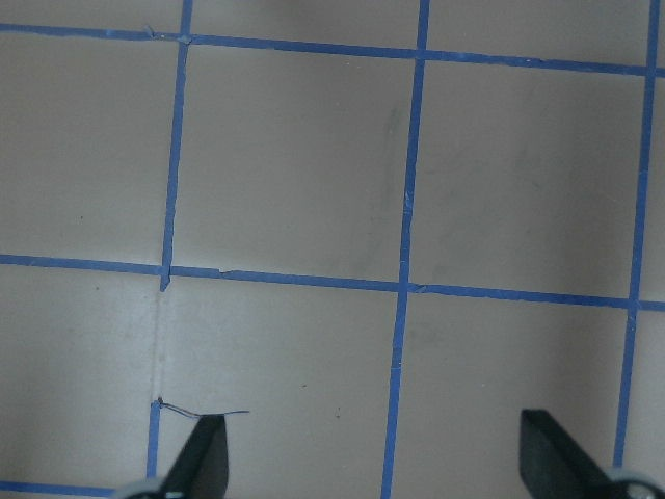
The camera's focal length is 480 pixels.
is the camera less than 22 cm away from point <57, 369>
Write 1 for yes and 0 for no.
0
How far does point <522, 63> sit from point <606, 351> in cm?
30.9 cm
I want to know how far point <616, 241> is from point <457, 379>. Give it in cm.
21.7 cm
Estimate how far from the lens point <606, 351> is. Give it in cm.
49.9 cm
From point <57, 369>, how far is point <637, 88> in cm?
66.7 cm
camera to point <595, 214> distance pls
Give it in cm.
49.6 cm
